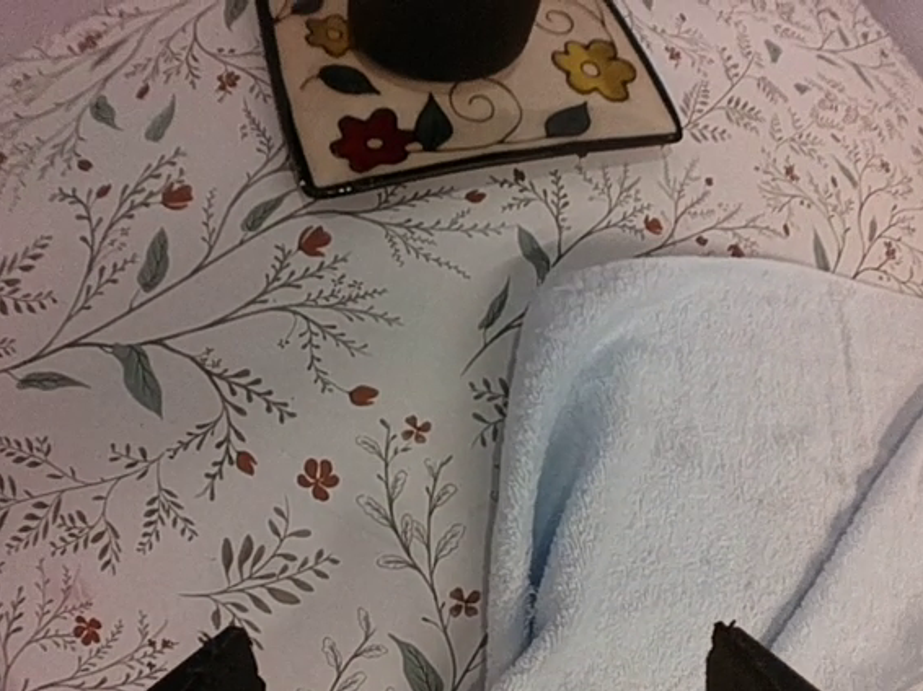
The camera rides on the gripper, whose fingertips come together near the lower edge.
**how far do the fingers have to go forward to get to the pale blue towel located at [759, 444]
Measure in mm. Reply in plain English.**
To be level with the pale blue towel located at [759, 444], the gripper must still advance 166 mm.

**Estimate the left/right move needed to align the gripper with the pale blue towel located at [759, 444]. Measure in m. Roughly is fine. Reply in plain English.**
To line the gripper up with the pale blue towel located at [759, 444], it needs to move 0.15 m to the right.

